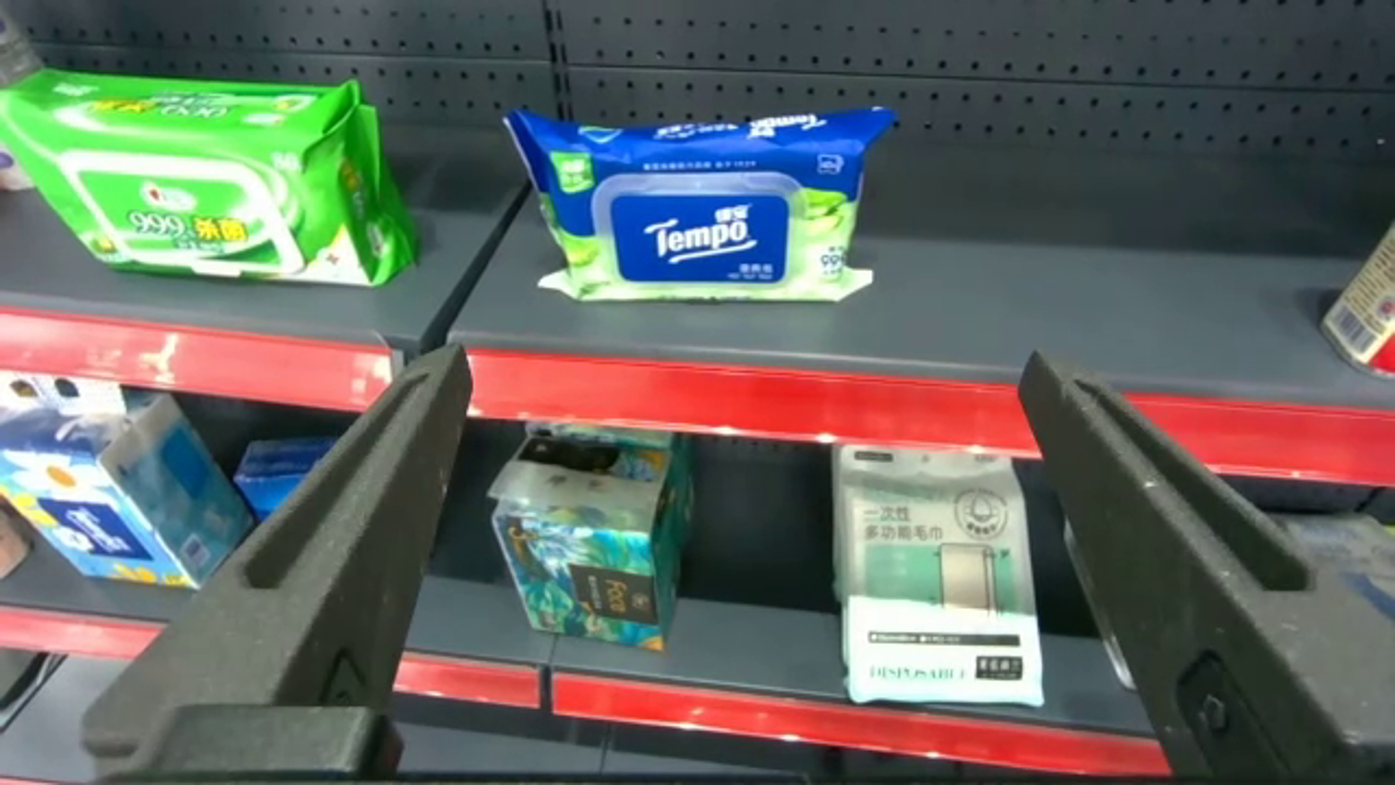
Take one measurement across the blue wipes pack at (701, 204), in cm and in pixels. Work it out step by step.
True size ≈ 17.7 cm
Opposite edges: (542, 206), (858, 204)
Apparent size = √((858 - 542)² + (206 - 204)²) = 316 px
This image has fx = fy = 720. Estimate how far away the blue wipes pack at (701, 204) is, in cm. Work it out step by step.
Depth = focal length · true size / apparent size = 720 · 17.7 / 316 = 40.3 cm
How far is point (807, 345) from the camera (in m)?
0.403
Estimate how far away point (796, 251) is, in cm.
40.7
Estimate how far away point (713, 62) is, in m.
0.592
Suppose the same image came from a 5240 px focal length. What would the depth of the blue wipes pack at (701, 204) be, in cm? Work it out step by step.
Depth = focal length · true size / apparent size = 5240 · 17.7 / 316 = 293.5 cm
